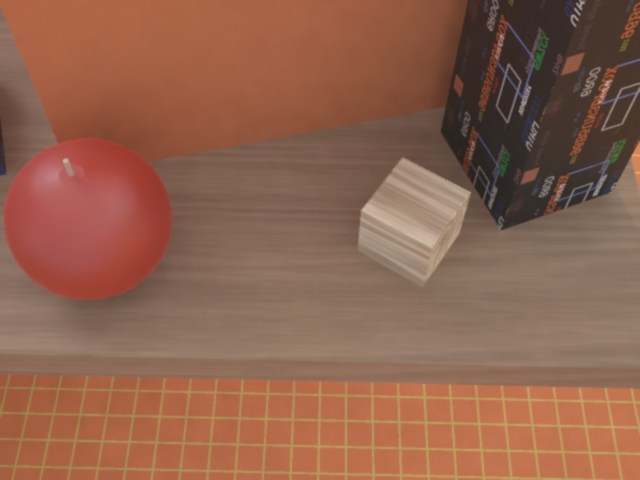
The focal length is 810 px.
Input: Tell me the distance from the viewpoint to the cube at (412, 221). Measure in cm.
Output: Roughly 39.8 cm.
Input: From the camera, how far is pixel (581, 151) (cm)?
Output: Roughly 40.4 cm.
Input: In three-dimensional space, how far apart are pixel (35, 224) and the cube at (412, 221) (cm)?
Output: The distance is about 17.7 cm.
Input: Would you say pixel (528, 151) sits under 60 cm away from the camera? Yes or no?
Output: yes
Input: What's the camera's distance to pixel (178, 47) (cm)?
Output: The depth is 40.0 cm.
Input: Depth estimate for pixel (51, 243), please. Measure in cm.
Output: Approximately 36.4 cm.
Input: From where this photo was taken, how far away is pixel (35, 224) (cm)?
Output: Approximately 36.4 cm.
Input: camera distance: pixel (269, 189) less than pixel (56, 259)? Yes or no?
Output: no
